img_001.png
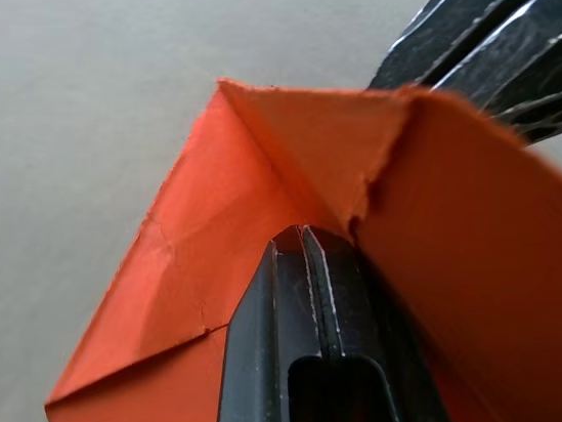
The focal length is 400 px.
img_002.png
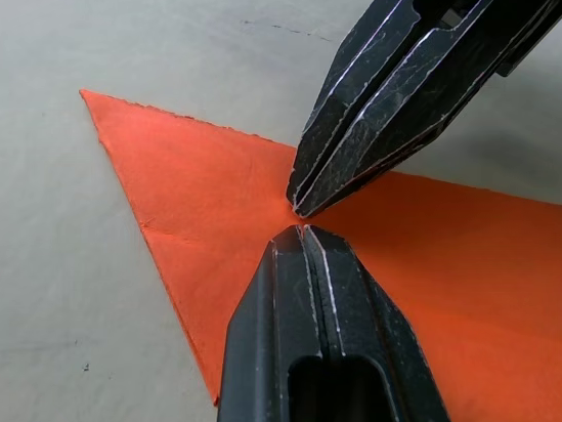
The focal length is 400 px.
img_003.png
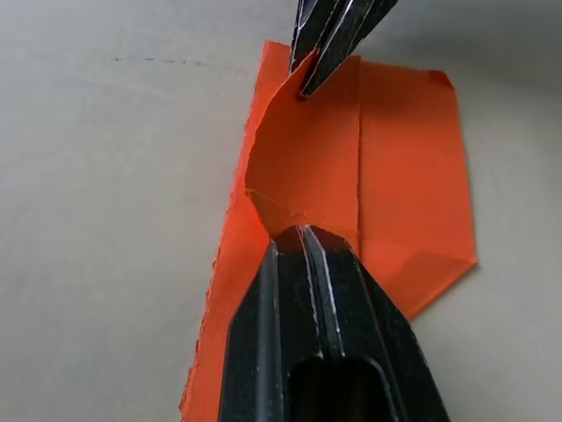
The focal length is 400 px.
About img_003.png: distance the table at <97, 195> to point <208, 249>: 1.4 inches.
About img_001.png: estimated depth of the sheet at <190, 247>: 3.8 inches.
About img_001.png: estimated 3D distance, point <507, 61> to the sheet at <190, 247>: 2.9 inches.
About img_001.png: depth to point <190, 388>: 3.1 inches.
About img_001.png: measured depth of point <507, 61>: 2.2 inches.
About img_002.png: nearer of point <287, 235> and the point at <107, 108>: Point <287, 235>.
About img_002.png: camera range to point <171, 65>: 5.1 inches.
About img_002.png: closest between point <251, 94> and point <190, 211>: Point <190, 211>.
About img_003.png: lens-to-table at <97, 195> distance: 4.3 inches.
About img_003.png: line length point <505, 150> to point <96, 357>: 5.4 inches.
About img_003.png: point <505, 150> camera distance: 5.4 inches.
